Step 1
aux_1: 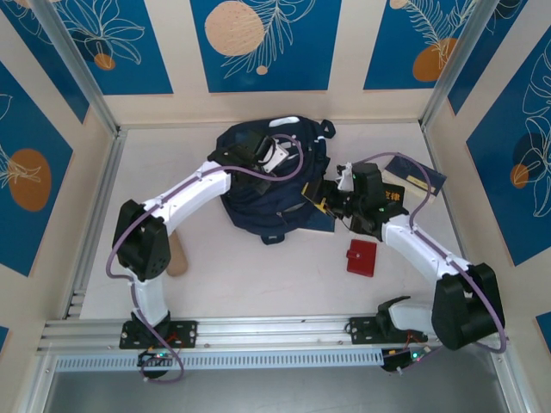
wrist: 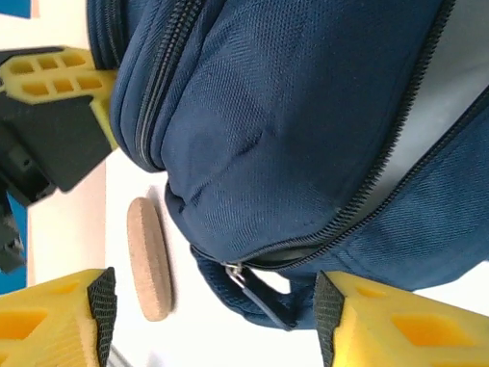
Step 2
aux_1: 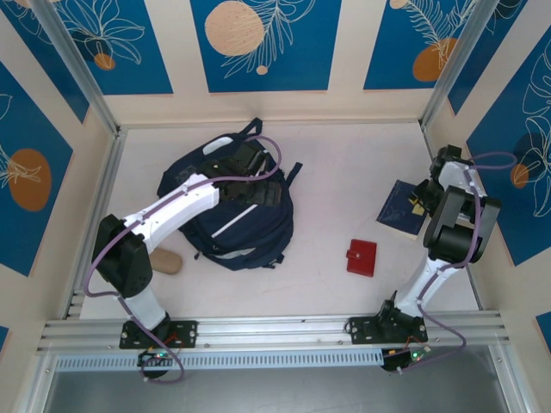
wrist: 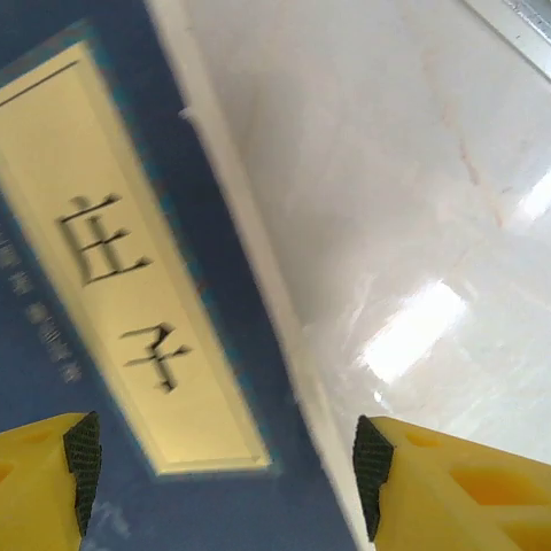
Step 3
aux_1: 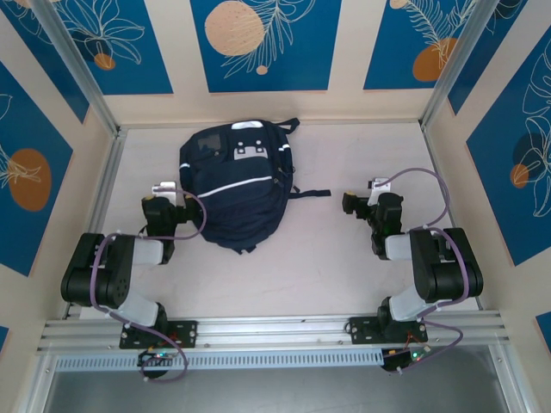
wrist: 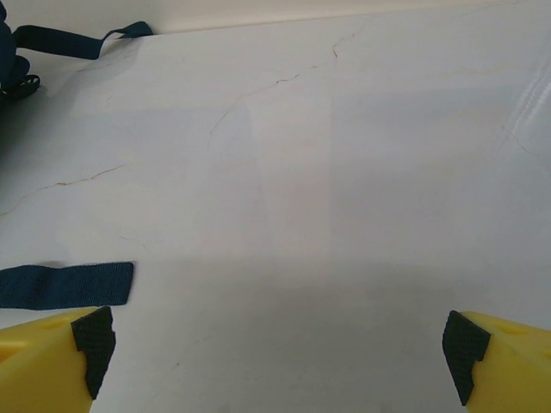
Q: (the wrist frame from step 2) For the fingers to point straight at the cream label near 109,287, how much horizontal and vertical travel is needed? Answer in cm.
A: Left by 2.8 cm, then up by 2.2 cm.
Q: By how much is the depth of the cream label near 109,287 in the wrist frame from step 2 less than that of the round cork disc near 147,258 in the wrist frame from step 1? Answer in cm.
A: 36.6 cm.
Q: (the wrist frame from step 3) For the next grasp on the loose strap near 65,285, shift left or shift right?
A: Left.
